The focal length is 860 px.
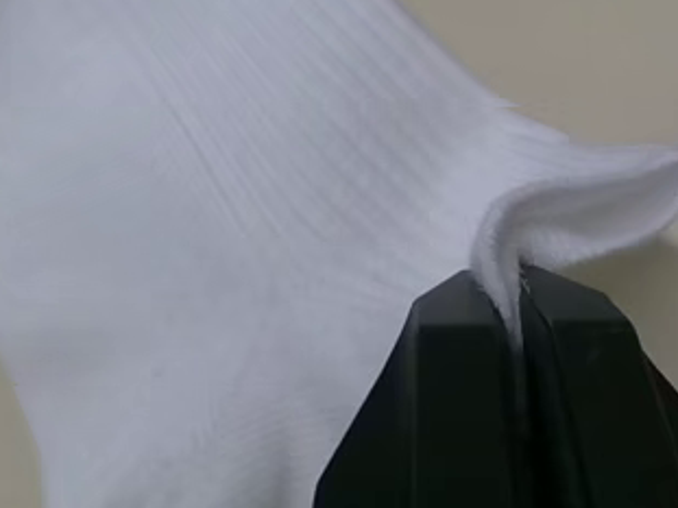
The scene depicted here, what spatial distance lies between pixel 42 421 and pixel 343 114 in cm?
6.0

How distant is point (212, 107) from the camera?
0.131m

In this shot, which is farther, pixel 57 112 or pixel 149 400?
pixel 57 112

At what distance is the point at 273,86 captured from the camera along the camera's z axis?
13.0 centimetres

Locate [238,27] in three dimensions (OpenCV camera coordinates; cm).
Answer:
(-1.6, -3.7, 13.8)

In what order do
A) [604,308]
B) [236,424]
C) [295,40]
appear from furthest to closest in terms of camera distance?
[295,40] → [236,424] → [604,308]

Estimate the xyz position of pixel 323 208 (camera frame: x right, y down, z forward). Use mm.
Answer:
(-2, -6, 118)

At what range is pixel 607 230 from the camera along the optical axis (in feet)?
0.360

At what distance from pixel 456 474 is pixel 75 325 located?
76mm

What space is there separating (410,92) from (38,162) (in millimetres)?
59

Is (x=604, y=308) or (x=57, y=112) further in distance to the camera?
(x=57, y=112)

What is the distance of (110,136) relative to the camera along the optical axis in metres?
0.134

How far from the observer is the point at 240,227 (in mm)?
120

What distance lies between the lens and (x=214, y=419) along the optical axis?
0.346ft

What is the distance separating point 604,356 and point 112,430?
0.069 meters

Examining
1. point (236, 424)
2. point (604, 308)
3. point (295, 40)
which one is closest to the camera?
point (604, 308)

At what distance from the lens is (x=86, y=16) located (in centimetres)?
14.7

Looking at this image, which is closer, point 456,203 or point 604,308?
point 604,308

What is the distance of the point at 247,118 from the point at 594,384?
0.076 meters

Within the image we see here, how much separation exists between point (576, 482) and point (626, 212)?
0.058 m

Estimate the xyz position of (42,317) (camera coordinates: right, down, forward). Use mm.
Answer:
(-42, 9, 127)

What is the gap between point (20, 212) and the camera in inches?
5.30

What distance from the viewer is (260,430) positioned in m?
0.102
